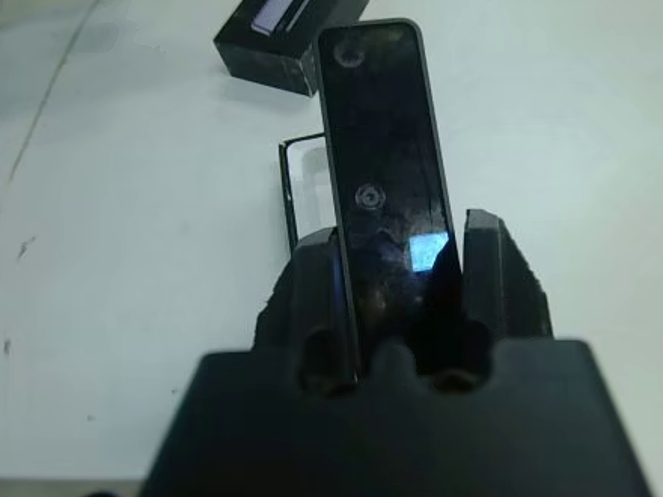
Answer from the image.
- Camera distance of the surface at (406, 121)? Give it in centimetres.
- 11cm or so.
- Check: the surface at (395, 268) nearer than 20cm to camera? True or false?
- True.
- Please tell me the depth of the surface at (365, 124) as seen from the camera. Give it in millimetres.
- Depth: 112mm.
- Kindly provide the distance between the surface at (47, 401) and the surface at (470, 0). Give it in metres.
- That's roughly 0.31m.
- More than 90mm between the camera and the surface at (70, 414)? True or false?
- True.
